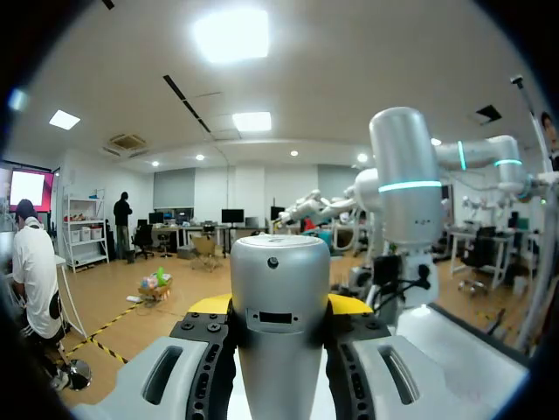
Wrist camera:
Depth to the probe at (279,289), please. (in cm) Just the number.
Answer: 7.1
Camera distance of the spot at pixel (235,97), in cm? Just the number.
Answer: 208.6
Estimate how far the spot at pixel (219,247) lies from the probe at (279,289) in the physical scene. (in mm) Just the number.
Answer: 4272
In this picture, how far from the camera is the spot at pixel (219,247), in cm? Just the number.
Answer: 402.7
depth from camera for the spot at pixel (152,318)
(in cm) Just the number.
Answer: 134.9
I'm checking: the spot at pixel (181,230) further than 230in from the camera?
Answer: Nope.
